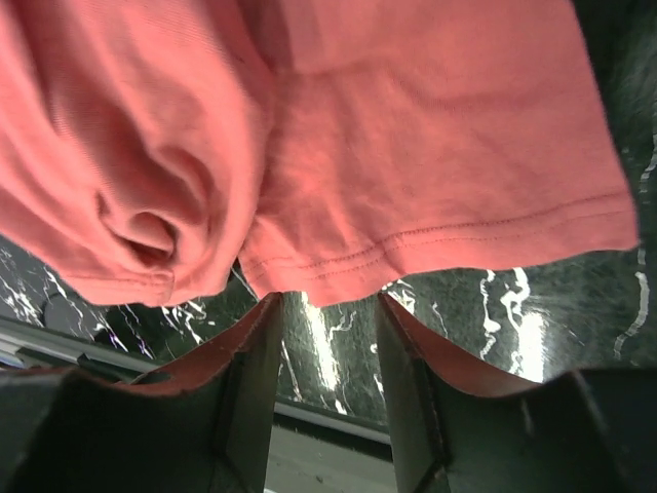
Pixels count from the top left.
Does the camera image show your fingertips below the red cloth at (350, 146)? yes
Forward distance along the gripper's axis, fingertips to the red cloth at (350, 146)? 6.0 centimeters
